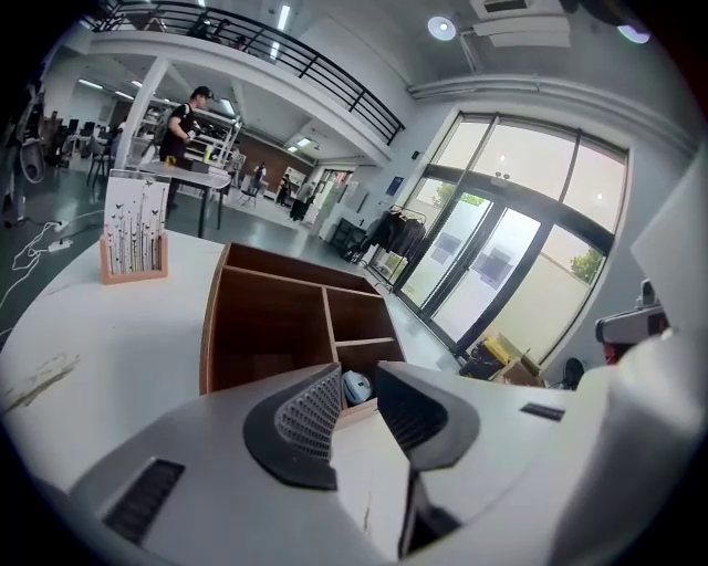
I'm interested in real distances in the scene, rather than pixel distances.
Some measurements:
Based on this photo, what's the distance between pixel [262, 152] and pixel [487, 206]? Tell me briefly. ~6.42 m
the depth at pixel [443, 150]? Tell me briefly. I'd estimate 2.80 m.
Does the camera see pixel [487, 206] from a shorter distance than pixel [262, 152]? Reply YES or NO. YES
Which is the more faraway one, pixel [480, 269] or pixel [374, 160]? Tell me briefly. Pixel [374, 160] is more distant.
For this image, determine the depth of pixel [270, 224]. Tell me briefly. It's about 3.10 m away.
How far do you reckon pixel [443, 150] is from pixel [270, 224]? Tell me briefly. 3.97 m
